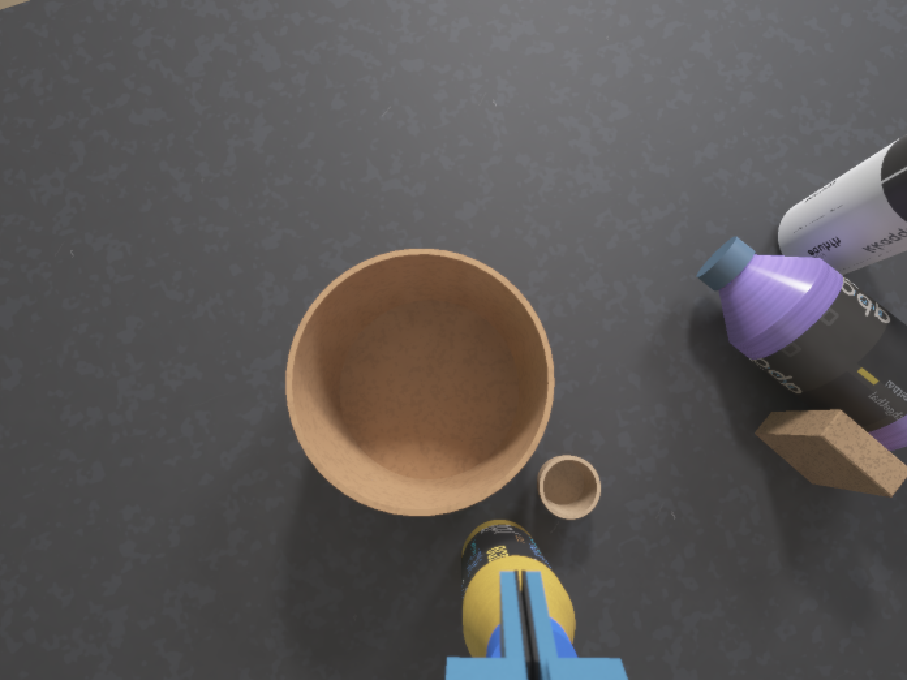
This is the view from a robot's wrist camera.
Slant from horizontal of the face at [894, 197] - 90 degrees
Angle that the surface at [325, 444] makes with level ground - 88 degrees
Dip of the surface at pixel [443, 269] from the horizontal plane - 88 degrees
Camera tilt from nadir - 9 degrees
